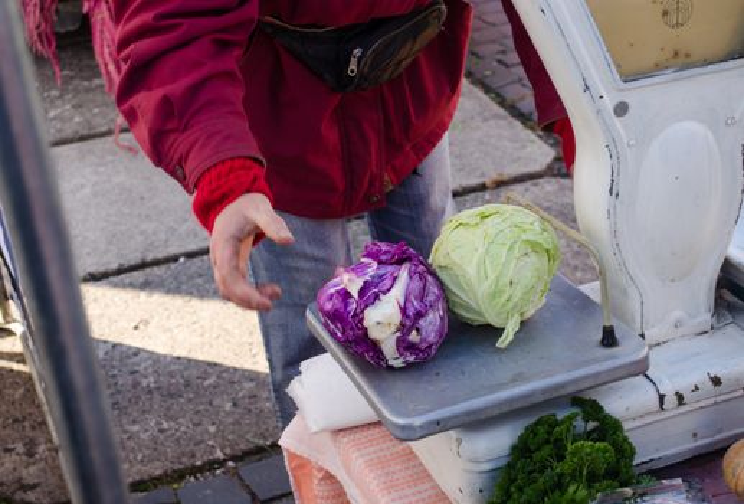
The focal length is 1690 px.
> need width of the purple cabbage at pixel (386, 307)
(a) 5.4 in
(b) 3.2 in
(a) 5.4 in
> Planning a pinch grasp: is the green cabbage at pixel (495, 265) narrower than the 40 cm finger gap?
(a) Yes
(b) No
(a) Yes
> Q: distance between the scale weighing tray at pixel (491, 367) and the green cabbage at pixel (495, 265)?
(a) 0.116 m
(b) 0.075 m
(a) 0.116 m
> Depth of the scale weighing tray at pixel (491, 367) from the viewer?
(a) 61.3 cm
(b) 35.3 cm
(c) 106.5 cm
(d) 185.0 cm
(d) 185.0 cm
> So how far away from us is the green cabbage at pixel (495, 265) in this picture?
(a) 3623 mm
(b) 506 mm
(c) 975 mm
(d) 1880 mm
(d) 1880 mm
